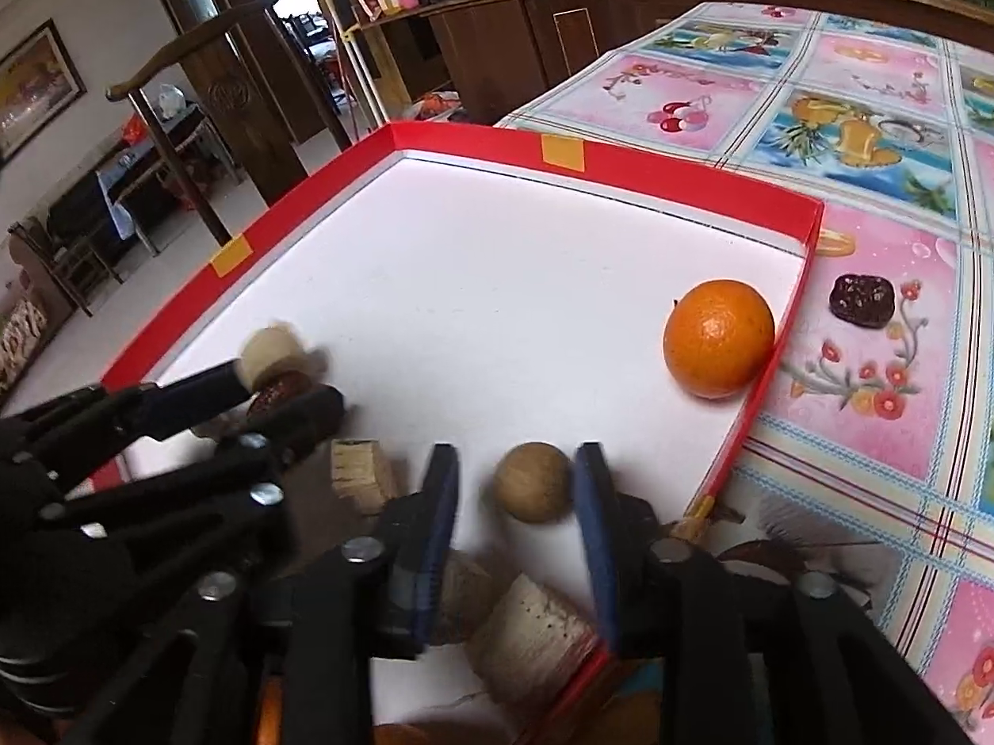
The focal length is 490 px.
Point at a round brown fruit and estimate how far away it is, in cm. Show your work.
Location: (533, 474)
Edge pixels: (531, 442), (531, 522)
Apparent span = 522 - 442 = 80 px
Actual span ≈ 2.1 cm
Depth = focal length · actual span / apparent span = 490 · 2.1 / 80 = 12.9 cm
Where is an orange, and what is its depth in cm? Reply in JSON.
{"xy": [718, 334], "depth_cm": 12.3}
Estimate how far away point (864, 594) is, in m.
0.091
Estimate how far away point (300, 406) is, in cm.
13.8
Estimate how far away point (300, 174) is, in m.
0.989
